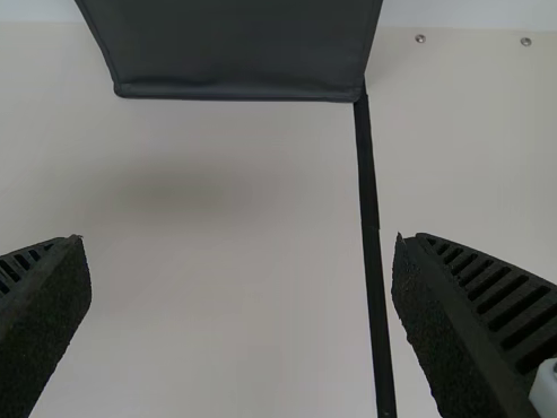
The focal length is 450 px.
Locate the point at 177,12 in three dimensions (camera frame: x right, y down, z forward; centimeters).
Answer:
(-9.7, -18.9, 42.9)

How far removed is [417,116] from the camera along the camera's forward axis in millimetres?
530

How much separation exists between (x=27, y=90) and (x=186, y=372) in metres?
0.393

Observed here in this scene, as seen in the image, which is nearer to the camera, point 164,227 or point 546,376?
point 546,376

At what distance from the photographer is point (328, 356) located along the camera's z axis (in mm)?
413

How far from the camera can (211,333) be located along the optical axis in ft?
1.378

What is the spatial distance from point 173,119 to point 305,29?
184 millimetres

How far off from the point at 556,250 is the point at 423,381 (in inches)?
8.00

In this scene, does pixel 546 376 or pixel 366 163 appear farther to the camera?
pixel 366 163

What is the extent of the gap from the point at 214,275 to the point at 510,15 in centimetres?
49.2

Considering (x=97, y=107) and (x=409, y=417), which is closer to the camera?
(x=409, y=417)

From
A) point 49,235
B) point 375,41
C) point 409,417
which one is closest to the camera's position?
point 409,417

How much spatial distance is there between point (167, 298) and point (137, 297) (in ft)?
0.099

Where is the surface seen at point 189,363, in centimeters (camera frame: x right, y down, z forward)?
(-8.3, 14.4, 40.8)

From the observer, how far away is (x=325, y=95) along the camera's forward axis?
1.738 ft

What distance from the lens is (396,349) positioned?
41.7 centimetres

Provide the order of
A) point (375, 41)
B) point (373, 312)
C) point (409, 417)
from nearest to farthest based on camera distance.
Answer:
point (409, 417) → point (373, 312) → point (375, 41)

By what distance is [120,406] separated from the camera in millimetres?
391

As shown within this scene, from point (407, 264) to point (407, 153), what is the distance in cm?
42.7

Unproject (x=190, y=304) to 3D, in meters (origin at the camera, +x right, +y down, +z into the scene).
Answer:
(-0.086, 0.094, 0.432)

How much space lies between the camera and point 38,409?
1.275ft

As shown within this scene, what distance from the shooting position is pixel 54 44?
57.0cm

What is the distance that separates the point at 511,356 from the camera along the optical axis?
7.1 cm
